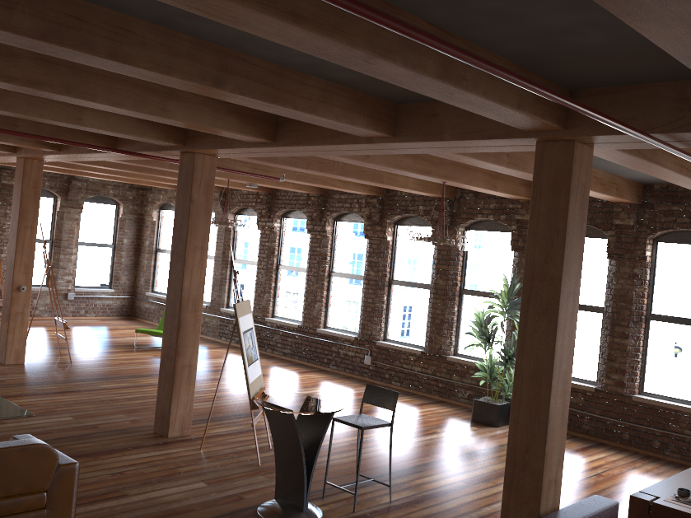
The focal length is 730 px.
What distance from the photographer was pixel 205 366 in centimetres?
1237

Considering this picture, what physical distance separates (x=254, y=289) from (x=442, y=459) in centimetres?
740

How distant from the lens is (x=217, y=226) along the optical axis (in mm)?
11496

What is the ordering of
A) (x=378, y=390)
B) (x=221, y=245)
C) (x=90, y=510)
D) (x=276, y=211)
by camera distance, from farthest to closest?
1. (x=221, y=245)
2. (x=276, y=211)
3. (x=378, y=390)
4. (x=90, y=510)

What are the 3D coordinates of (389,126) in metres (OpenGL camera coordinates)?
(0.34, 1.03, -5.65)

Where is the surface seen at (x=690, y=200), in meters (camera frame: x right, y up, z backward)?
(4.22, 0.72, -8.78)

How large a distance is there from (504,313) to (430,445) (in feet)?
7.12

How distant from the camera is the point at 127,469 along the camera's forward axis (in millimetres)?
6797

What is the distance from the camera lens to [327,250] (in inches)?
525

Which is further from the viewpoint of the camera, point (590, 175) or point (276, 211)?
point (276, 211)

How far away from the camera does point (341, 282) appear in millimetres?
13173

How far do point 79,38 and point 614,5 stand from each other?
2.75 m

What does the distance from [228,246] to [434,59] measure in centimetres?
1210

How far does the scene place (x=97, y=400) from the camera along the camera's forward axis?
9.32m

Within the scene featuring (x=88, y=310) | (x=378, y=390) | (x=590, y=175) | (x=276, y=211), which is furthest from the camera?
(x=88, y=310)

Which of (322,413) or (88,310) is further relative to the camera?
(88,310)

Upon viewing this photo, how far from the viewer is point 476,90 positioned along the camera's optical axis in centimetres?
394

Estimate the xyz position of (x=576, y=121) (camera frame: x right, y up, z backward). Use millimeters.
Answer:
(1490, 889, -4652)

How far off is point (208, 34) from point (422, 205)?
772 centimetres

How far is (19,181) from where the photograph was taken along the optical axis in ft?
36.1

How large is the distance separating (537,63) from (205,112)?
3054 mm

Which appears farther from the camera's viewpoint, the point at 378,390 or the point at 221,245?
the point at 221,245

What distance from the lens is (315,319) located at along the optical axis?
1338 cm
